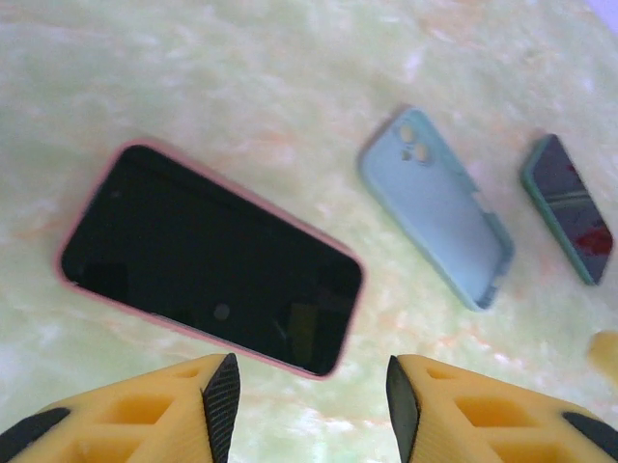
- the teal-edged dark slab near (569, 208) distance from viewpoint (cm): 35.6
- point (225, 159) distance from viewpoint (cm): 20.6
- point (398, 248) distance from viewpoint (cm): 25.8
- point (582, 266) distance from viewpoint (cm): 35.9
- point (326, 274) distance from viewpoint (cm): 21.5
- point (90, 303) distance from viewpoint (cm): 16.6
